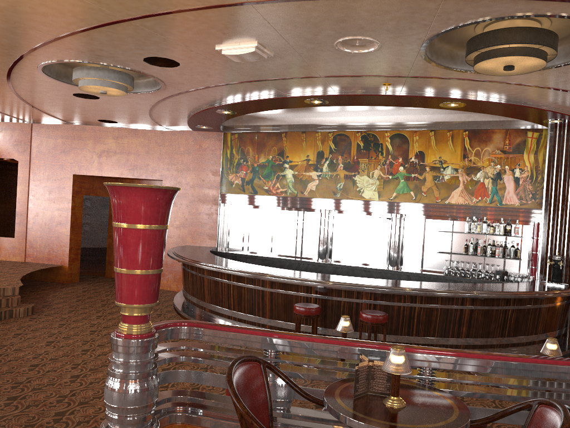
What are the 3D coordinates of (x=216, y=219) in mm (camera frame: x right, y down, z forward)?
(-1486, -34, 10757)

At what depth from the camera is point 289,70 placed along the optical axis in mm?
5885

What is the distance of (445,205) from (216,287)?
14.0 ft

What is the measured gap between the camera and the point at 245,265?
767cm

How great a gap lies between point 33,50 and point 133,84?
145 cm

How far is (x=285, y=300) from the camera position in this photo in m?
6.90

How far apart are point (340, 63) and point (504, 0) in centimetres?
207

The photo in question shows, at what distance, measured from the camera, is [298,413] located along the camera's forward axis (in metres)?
2.65

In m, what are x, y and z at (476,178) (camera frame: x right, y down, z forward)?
(3.33, -0.74, 8.60)

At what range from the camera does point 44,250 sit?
11189mm

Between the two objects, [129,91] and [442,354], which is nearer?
[442,354]

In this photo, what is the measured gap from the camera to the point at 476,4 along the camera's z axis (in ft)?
12.4

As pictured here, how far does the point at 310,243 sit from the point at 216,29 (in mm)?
6010

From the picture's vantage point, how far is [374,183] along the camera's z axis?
9.36 m

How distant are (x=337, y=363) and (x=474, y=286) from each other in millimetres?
4780

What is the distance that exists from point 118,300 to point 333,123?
7.73 m

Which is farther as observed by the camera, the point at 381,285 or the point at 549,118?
the point at 549,118

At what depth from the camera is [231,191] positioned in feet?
35.0

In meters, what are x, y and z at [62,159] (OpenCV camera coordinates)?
(-4.99, -1.38, 11.08)

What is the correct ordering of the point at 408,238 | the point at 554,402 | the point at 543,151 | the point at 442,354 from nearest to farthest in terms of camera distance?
the point at 554,402 → the point at 442,354 → the point at 543,151 → the point at 408,238

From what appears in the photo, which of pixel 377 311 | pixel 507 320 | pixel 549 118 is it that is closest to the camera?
pixel 377 311

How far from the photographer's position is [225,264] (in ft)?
24.9
